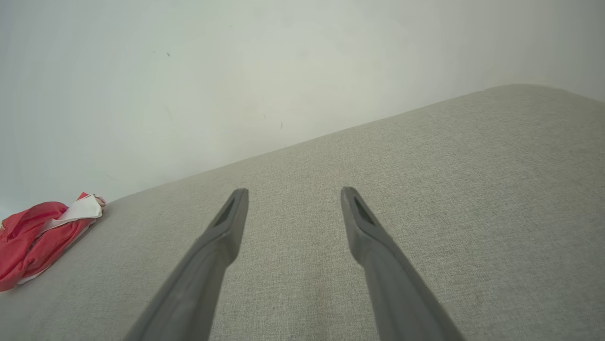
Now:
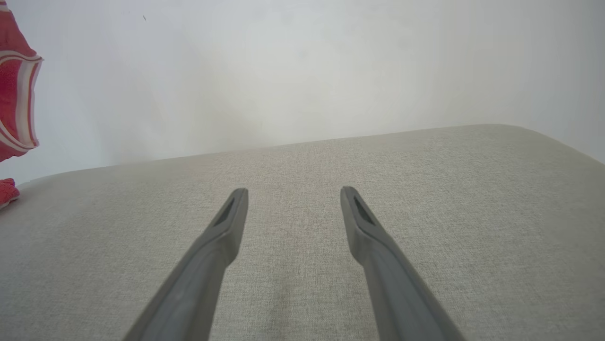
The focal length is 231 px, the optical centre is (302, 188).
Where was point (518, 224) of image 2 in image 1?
[518, 172]
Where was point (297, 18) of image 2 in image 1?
[298, 25]
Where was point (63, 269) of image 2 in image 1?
[153, 263]
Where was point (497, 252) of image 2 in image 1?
[499, 197]
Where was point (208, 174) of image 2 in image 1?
[247, 176]
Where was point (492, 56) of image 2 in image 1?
[492, 19]
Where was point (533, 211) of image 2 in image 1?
[533, 159]
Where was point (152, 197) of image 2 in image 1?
[207, 201]
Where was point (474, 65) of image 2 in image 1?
[474, 32]
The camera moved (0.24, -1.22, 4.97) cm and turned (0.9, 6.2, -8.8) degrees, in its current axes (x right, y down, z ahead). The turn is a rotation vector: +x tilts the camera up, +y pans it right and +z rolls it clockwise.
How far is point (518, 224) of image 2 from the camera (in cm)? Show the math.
Same point in image 1: (518, 172)
Lens distortion: too large to triangulate
Depth by eye ≈ 18.9 cm
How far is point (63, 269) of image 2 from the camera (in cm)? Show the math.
Same point in image 1: (153, 263)
Lens distortion: too large to triangulate
Depth by eye ≈ 21.1 cm
